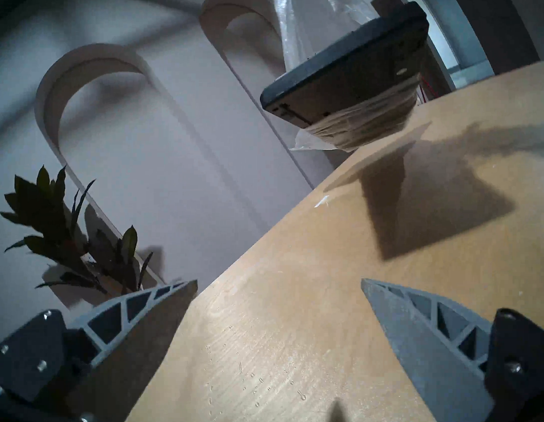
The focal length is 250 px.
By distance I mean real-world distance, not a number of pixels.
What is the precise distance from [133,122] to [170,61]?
0.489m

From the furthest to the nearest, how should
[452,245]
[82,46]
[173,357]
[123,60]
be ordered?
[123,60] → [82,46] → [173,357] → [452,245]

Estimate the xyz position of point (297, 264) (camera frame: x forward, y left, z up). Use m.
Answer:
(0.367, -0.039, -0.080)

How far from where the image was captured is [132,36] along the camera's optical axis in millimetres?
1450

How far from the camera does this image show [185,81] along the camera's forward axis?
1597mm

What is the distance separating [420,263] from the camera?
0.217m

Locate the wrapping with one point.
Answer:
[300,20]

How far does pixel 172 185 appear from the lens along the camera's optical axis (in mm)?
1710

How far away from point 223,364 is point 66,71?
2.090 meters

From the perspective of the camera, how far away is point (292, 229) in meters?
0.501

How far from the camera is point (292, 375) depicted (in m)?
0.200

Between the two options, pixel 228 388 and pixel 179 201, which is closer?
pixel 228 388

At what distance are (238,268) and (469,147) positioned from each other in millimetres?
465

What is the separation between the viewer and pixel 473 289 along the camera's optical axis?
0.159m

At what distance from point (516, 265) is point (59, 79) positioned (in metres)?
2.271

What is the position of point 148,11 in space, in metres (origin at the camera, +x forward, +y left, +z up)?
(1.495, 0.889, 1.418)

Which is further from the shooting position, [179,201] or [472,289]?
[179,201]

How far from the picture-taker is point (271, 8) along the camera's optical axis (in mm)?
1973
